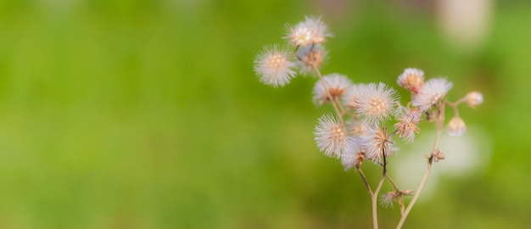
The point at (419, 105) has a depth from the camera of 25 centimeters.
The depth of the fluffy white flower head at (331, 136) is 24 centimeters.
In camera coordinates, the dandelion-like seed puff at (309, 32) has a depth of 26 centimeters.
